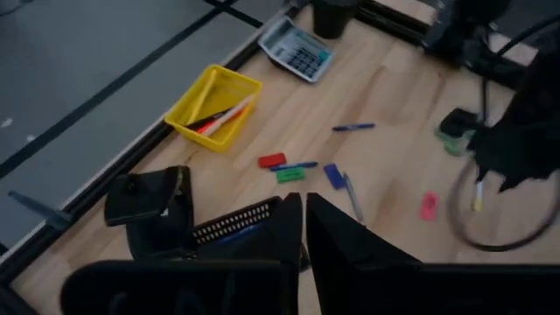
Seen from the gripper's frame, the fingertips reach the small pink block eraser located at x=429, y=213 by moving 24.0 centimetres right, 19.4 centimetres down and 32.5 centimetres forward.
